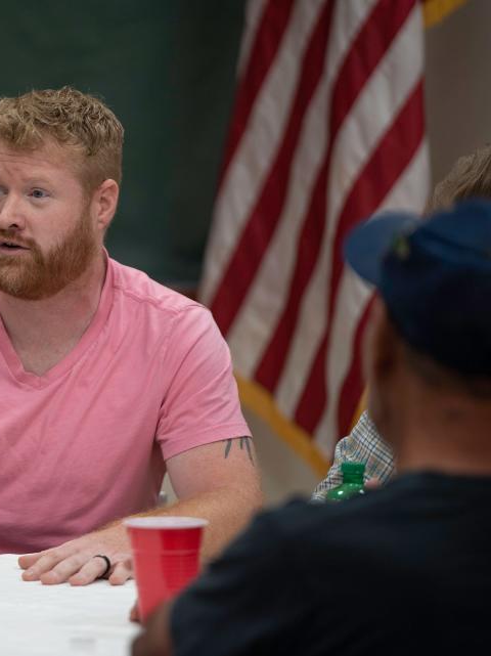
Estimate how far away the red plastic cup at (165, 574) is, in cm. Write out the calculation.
Endpoints: (143, 517), (143, 620)
Physical span ≈ 11.8 cm
Span in pixels = 620 - 517 = 103 px
Focal length ≈ 3700 px
Distance = focal length · physical span / span in pixels = 3700 · 11.8 / 103 = 423.9 cm
